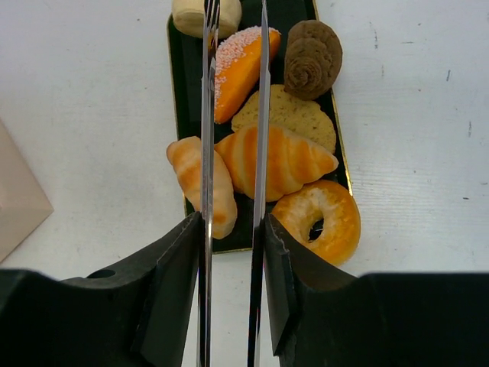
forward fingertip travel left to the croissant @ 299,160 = 4.2 in
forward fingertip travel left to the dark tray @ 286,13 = 12.0 in
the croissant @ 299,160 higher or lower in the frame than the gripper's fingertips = Higher
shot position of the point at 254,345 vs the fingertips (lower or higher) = Lower
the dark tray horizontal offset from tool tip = Right 2.1 in
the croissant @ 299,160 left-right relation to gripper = Right
